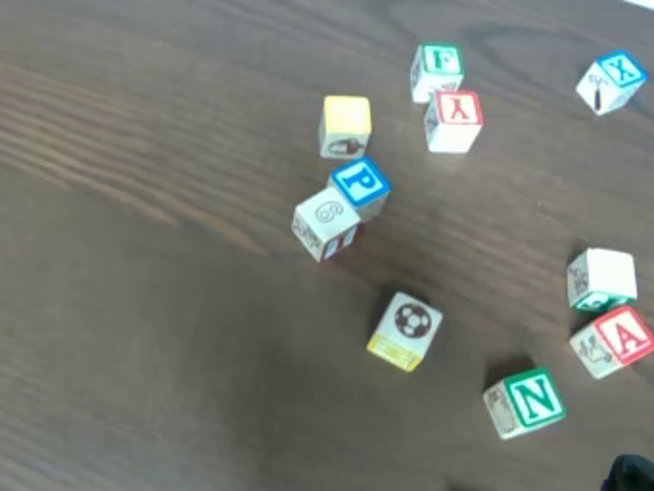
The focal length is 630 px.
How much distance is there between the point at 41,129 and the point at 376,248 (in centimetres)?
24.3

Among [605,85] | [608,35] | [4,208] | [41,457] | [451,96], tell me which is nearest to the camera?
[41,457]

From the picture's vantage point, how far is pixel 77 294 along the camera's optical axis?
368 mm

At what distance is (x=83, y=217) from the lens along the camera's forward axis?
1.287 ft

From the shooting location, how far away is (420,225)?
0.427 m

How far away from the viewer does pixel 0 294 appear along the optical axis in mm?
361

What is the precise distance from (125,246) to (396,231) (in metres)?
0.176

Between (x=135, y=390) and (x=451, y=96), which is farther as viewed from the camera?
(x=451, y=96)

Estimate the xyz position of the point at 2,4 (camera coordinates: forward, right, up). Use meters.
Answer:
(0.468, -0.249, 0.184)

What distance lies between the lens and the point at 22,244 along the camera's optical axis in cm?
37.8

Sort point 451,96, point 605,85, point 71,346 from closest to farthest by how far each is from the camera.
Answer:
point 71,346
point 451,96
point 605,85

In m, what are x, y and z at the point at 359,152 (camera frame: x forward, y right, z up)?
(0.436, 0.021, 0.064)

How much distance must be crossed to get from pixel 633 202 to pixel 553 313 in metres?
0.119

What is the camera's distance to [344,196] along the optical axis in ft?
1.284

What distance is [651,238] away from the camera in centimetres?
44.9

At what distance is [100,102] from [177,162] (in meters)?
0.075

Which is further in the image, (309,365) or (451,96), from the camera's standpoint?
(451,96)

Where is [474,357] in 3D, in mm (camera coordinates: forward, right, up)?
(386, 90, -69)

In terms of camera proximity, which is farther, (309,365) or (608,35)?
(608,35)

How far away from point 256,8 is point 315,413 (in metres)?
0.324

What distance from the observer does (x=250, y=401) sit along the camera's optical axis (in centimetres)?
35.3

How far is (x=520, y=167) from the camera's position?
0.462 m
